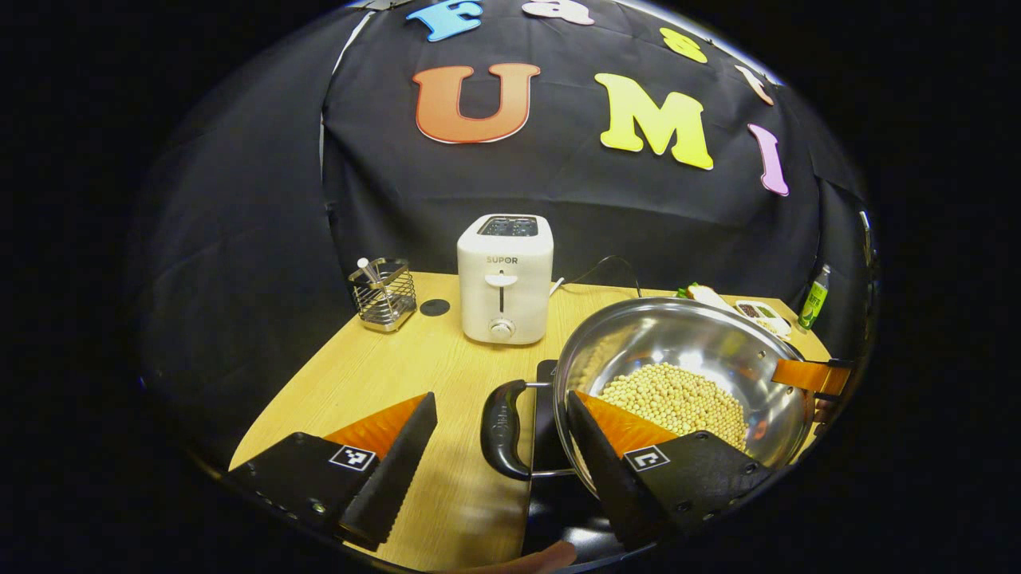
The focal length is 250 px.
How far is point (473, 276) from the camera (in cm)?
28.2
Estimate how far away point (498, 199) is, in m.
0.507
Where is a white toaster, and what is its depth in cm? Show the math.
Pixel: (505, 244)
Endpoints: (459, 279), (550, 279)
Size in pixels = 550 − 459 = 91 px
Physical size ≈ 10.4 cm
Depth = focal length × physical size / size in pixels = 250 × 10.4 / 91 = 28.6 cm
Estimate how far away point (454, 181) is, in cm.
48.8
